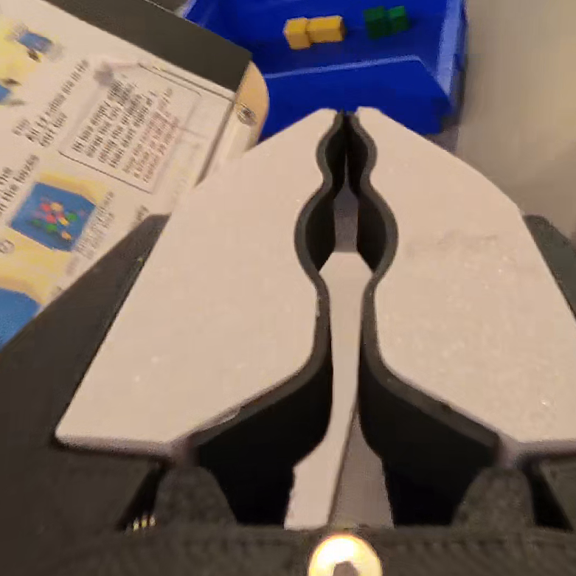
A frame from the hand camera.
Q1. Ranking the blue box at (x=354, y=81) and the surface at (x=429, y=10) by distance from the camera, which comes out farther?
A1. From the camera's viewpoint, the farther of the blue box at (x=354, y=81) and the surface at (x=429, y=10) is the surface at (x=429, y=10).

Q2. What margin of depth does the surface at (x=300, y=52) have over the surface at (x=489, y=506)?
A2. Compared with the surface at (x=489, y=506), the surface at (x=300, y=52) is farther from the lens by 60.5 centimetres.

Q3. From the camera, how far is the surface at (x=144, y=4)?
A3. The estimated depth of the surface at (x=144, y=4) from the camera is 37.8 centimetres.

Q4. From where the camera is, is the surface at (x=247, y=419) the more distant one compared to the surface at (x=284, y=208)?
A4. No

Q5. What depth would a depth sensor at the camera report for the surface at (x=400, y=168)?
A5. From the lens, the surface at (x=400, y=168) is about 10.2 centimetres away.

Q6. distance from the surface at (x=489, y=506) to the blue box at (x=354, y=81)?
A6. The segment joining the surface at (x=489, y=506) and the blue box at (x=354, y=81) has a length of 46.2 centimetres.

